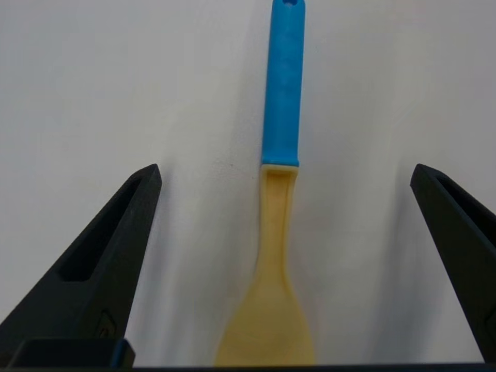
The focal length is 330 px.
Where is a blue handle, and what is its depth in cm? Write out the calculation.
Location: (282, 91)
Edges: (266, 81), (300, 83)
Size in pixels = sqrt((300 - 266)^2 + (83 - 81)^2) = 34 px
Real size ≈ 1.4 cm
Depth = focal length * real size / size in pixels = 330 * 1.4 / 34 = 13.6 cm
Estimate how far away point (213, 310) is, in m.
0.140
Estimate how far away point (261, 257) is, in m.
0.134
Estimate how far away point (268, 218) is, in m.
0.135
